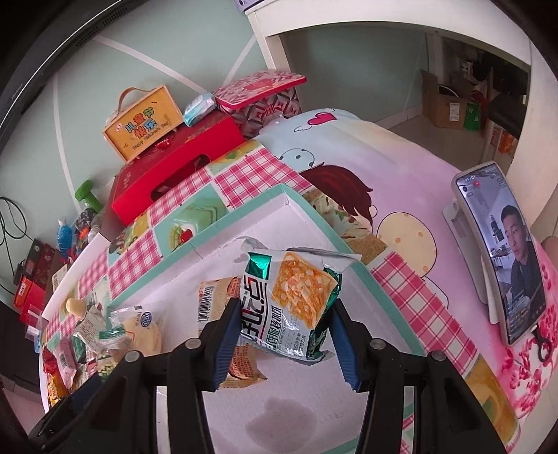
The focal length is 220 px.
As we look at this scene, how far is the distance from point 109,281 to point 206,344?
0.33 meters

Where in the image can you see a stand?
[468, 256]

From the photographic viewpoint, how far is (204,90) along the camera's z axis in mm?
499

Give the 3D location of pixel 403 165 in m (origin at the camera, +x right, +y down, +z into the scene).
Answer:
(0.151, -0.101, 0.224)

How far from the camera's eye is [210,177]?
307 millimetres

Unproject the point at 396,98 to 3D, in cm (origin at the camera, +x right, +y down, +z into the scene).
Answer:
(64.3, -83.7, 87.2)

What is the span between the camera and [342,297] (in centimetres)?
16.8

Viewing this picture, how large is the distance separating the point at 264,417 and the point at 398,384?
13.2 centimetres

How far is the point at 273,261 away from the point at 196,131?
1.468 ft

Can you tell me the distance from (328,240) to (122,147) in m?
0.57

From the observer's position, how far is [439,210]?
18.3 centimetres

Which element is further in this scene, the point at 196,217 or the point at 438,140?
the point at 438,140

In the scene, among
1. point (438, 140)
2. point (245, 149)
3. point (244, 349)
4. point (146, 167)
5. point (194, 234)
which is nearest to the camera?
point (244, 349)

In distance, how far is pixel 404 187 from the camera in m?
0.21

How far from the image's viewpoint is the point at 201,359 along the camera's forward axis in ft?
0.23

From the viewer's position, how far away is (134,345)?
16.4 centimetres

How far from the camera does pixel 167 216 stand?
0.29m

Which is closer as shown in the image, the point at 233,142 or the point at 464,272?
the point at 464,272
